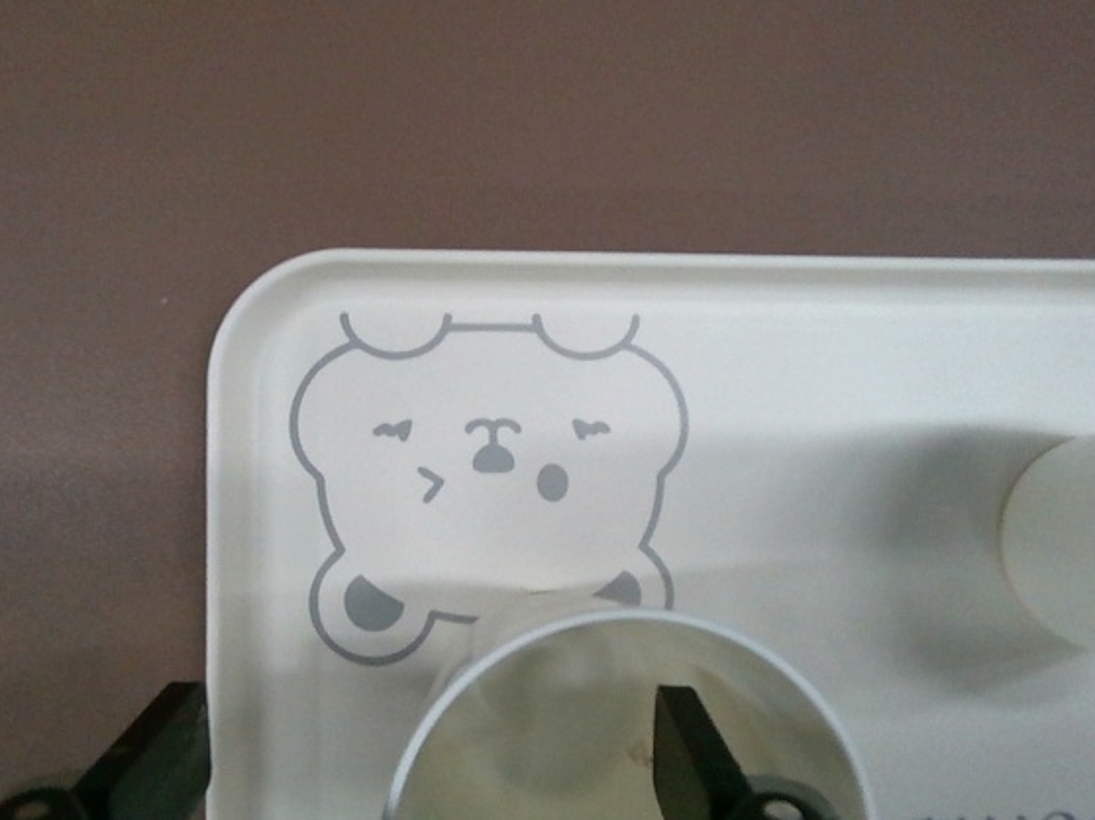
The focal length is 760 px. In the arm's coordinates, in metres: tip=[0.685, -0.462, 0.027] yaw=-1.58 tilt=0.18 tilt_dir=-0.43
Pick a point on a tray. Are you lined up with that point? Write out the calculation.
Tray: at (829, 395)
Going straight down, the gripper lands at: (431, 727)
Error right in the picture ≈ 0.108 m
Error up in the picture ≈ 0.076 m
Picture right, in the arm's axes = (cos(yaw), sin(yaw)) = (cos(-1.58), sin(-1.58)) = (-0.009, -1.000)
Picture up, in the arm's axes = (-sin(yaw), cos(yaw)) = (1.000, -0.009)
Move = error right * picture right + error up * picture up = 0.108 * (-0.009, -1.000) + 0.076 * (1.000, -0.009) = (0.075, -0.109) m
Goal = tip + move = (0.685, -0.462) + (0.075, -0.109) = (0.760, -0.571) m
Length of the move = sqrt(0.075^2 + (-0.109)^2) = 0.132 m
Lined up (within 0.02 m)? 0.132 >= 0.02, so no
